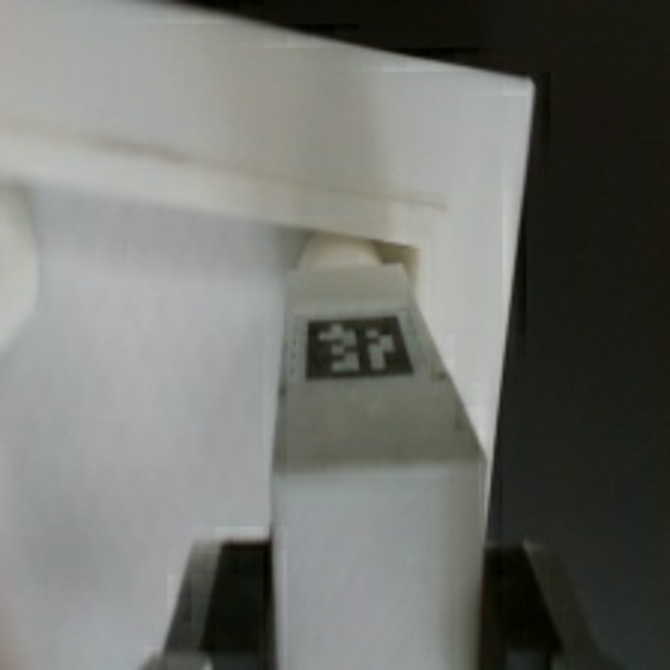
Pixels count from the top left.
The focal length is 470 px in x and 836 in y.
camera depth of the point at [306, 503] (centimeters):
6.7
the point at [626, 408] z distance from camera (centimeters):
17.4
depth reading for the point at [130, 297] (centimeters):
16.0
the point at [644, 554] distance from the point at [626, 408] (centimeters):
3.8
the point at [644, 554] distance from viewpoint (centimeters):
18.5
camera depth of the point at [447, 560] (centimeters):
7.1
est. distance the point at [306, 503] to the point at [483, 112] (centimeters):
8.7
the point at [483, 112]-the point at [399, 315] closer to camera:
point at [399, 315]
